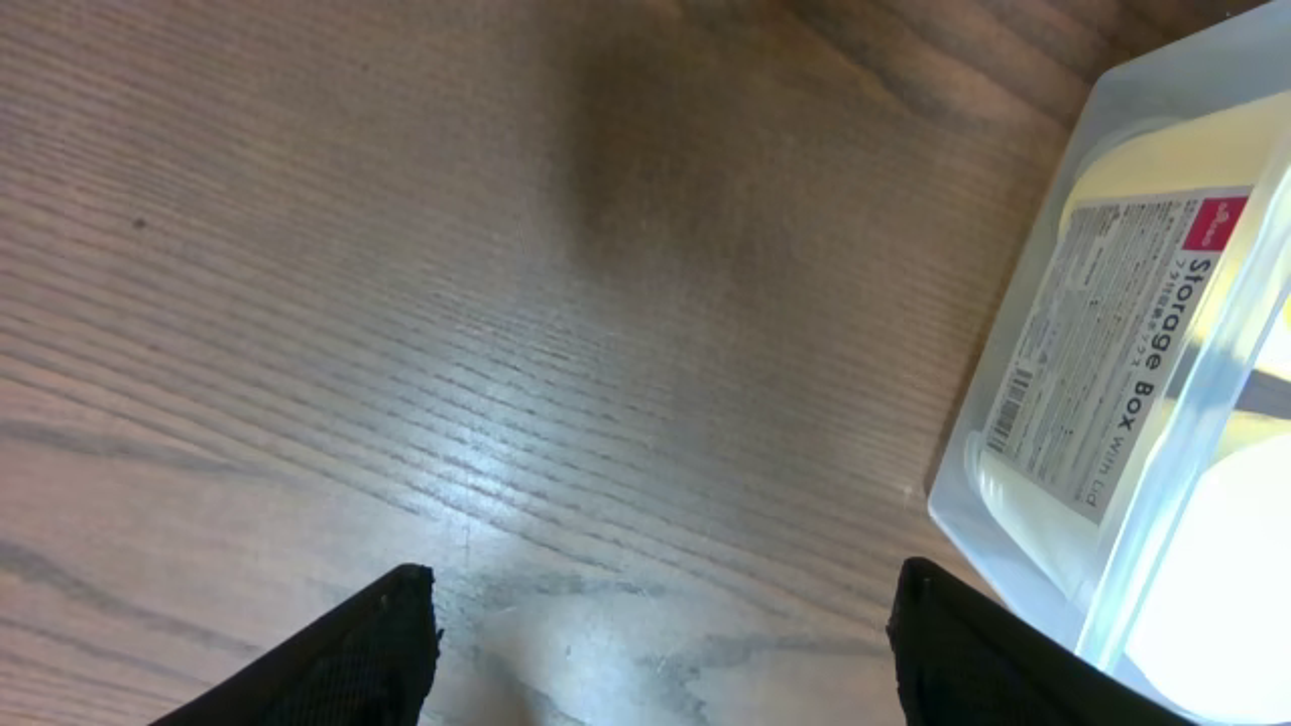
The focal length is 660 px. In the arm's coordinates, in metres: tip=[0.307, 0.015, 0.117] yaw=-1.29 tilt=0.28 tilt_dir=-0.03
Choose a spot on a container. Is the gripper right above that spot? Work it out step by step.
Container: pixel (1122, 432)
Where the gripper would land: (616, 395)
Gap right in the image: about 0.112 m
Gap up in the image: about 0.010 m, after correcting for the viewing angle (in raw pixels, the point is below the landing spot)
Image right, in the arm's axes = (cos(yaw), sin(yaw)) = (cos(-1.29), sin(-1.29)) = (0.277, -0.961)
Image up, in the arm's axes = (-sin(yaw), cos(yaw)) = (0.961, 0.277)
Move = gap right * image right + gap up * image up = 0.112 * (0.277, -0.961) + 0.010 * (0.961, 0.277) = (0.041, -0.105) m
New position = tip + move = (0.307, 0.015) + (0.041, -0.105) = (0.348, -0.090) m
Distance to move = sqrt(0.041^2 + (-0.105)^2) = 0.113 m
Lined up (within 0.02 m)? 0.113 >= 0.02, so no
